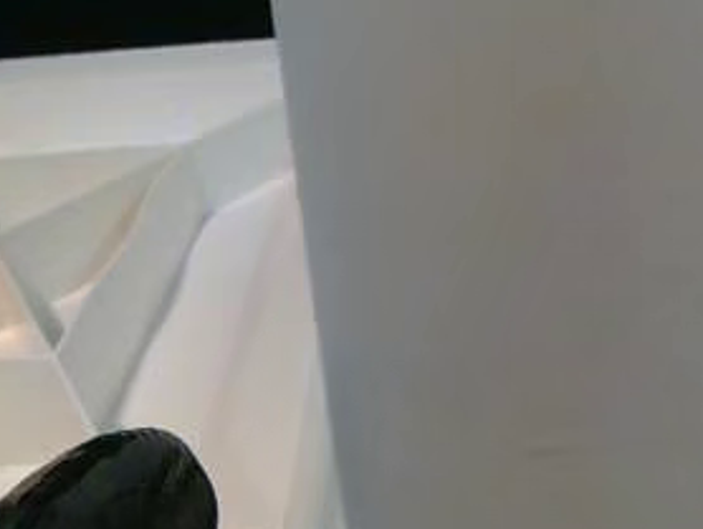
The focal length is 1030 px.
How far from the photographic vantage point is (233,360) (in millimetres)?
305

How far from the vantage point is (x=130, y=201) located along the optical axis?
1.219 feet

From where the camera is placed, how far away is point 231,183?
415 millimetres

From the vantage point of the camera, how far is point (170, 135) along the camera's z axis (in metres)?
0.464

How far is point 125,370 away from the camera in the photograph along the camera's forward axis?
0.294m

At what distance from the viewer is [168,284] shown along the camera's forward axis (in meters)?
0.342

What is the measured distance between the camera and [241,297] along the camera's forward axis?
342mm
